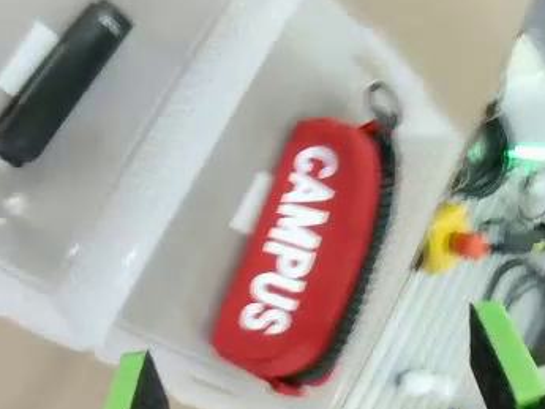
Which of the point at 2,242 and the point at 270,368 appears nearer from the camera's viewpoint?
the point at 2,242

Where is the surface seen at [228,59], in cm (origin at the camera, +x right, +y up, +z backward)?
(-3.0, 9.7, -37.5)

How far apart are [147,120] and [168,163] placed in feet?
0.19

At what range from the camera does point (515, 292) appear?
931 millimetres

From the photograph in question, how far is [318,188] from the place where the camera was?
44.3cm

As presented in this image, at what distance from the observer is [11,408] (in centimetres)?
37.2

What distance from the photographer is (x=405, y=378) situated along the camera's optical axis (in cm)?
78.2

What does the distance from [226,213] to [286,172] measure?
0.06 meters

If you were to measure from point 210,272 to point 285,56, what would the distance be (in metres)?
0.18

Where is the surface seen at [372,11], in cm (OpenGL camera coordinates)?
(9.2, 17.9, -50.7)

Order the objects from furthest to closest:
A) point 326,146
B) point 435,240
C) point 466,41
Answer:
point 435,240 > point 466,41 > point 326,146

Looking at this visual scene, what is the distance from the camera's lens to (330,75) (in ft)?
1.58

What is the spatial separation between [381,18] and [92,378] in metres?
0.40

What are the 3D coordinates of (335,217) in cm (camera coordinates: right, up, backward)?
(4.7, -1.0, -42.8)

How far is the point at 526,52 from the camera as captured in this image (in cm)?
85.0

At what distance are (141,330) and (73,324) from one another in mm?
93

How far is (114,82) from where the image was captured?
15.19 inches

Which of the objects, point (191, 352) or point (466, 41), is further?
point (466, 41)

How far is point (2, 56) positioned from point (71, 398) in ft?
0.82

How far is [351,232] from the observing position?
41.2cm

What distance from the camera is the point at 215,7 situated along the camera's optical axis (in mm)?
418

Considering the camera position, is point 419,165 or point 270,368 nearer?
point 270,368

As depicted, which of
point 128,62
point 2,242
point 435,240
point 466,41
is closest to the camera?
point 2,242
